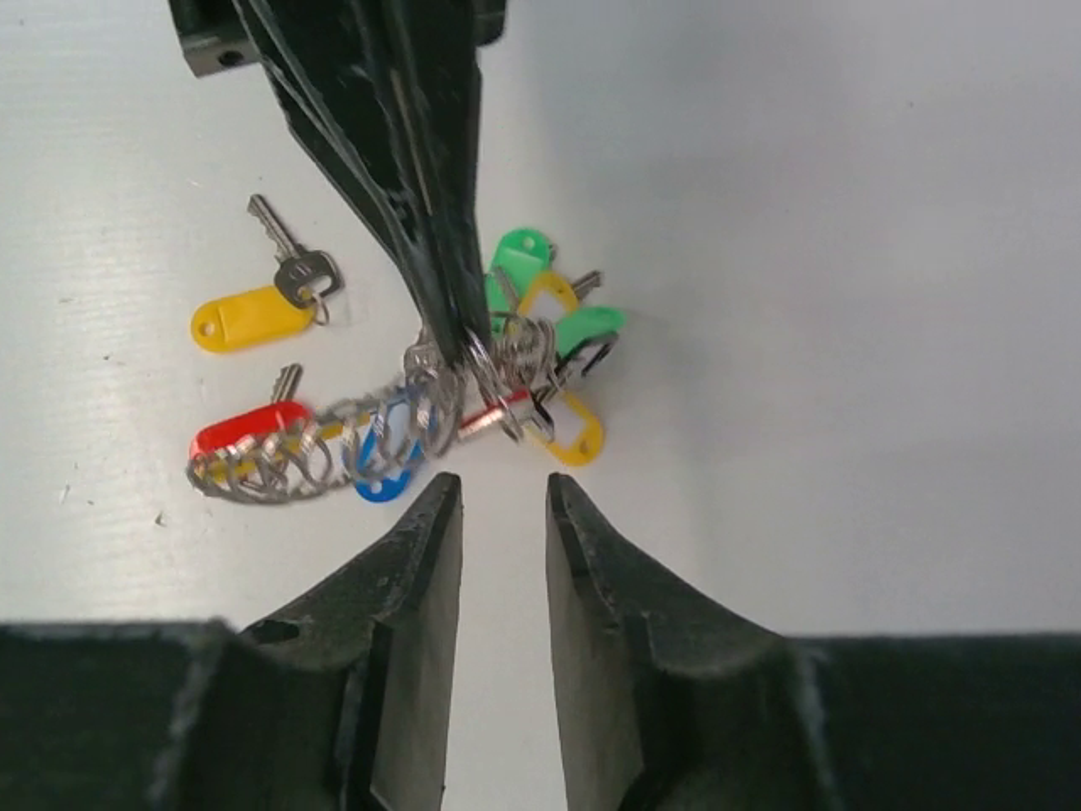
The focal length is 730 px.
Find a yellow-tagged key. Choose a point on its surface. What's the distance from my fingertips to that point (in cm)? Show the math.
Where the fingertips would meet: pixel (502, 490), depth ~ 14.9 cm
Yellow-tagged key: pixel (254, 316), depth ~ 29.0 cm
Ahead = object depth - fingertip depth = 29.0 - 14.9 = 14.1 cm
Right of the fingertips ~ -10.1 cm
Down from the fingertips ~ -5.3 cm
Straight-line distance = sqrt(ahead**2 + right**2 + down**2) = sqrt(14.1**2 + (-10.1)**2 + (-5.3)**2) = 18.1 cm
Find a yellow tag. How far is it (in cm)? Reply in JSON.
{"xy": [548, 303], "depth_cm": 30.1}
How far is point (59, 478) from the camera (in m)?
0.284
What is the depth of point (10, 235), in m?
0.291
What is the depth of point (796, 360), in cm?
31.0
